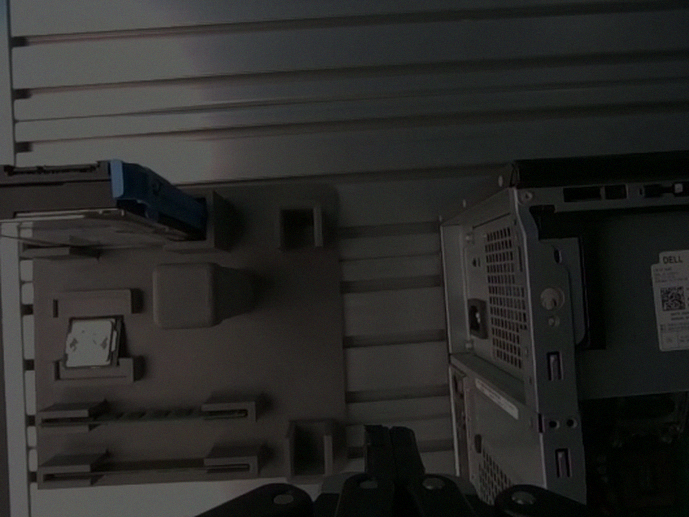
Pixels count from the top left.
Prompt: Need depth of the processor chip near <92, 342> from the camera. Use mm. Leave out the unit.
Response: 356

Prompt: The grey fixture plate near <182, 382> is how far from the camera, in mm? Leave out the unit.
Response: 366

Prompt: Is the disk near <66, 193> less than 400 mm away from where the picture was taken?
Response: Yes

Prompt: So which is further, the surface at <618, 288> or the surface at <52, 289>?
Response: surface at <52, 289>

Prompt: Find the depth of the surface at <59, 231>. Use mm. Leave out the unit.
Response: 272

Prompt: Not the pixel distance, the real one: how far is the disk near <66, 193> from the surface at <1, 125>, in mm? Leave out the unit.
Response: 217

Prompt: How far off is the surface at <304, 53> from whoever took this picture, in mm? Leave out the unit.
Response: 379

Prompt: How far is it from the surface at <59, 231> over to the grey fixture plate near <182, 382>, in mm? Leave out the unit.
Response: 144

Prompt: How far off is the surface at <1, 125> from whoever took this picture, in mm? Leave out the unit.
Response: 377

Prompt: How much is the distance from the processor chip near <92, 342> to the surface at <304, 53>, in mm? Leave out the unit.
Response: 255

